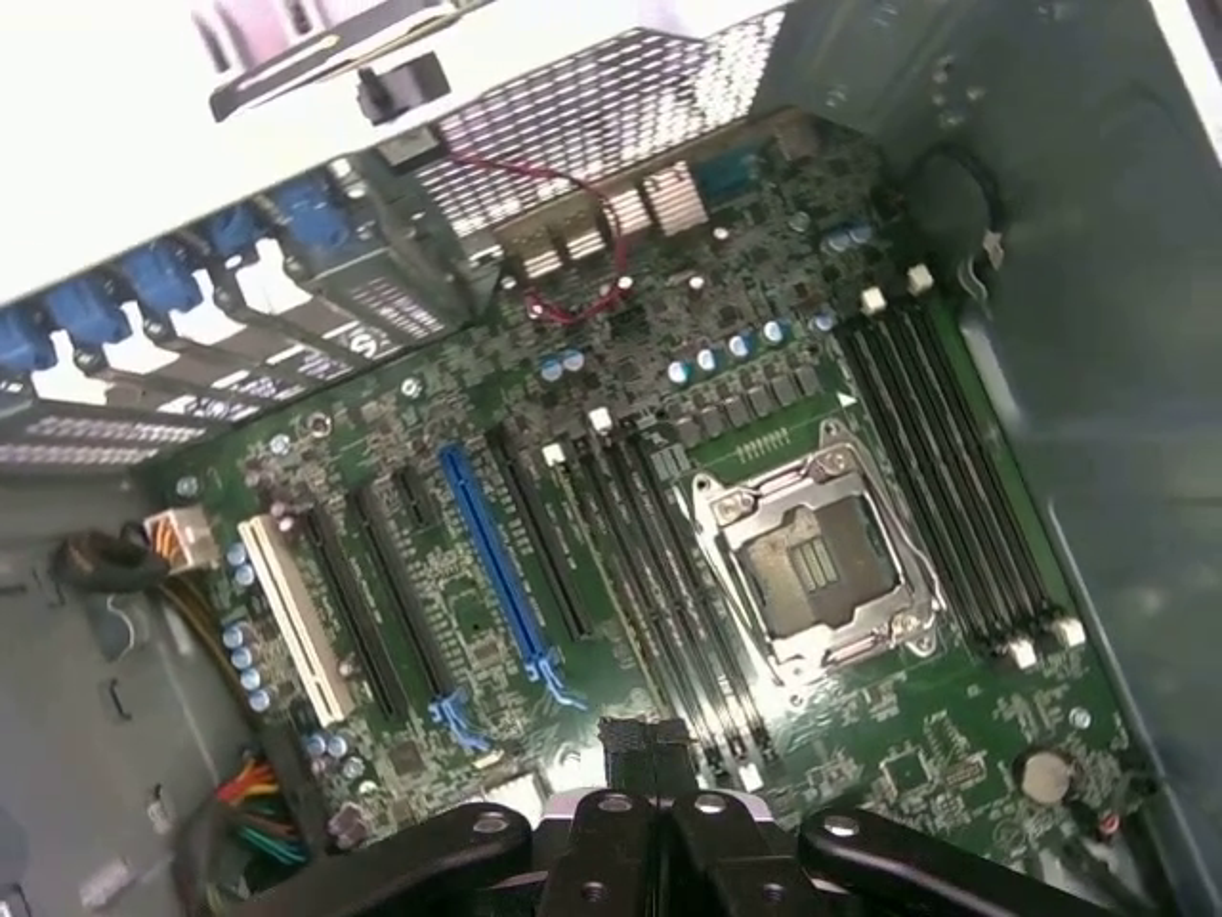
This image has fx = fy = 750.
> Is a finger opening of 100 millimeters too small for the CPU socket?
No.
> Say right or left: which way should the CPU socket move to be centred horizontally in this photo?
Left.
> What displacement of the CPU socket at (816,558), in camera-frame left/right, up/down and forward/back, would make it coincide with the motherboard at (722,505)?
Left 38 millimeters, up 21 millimeters, back 2 millimeters.
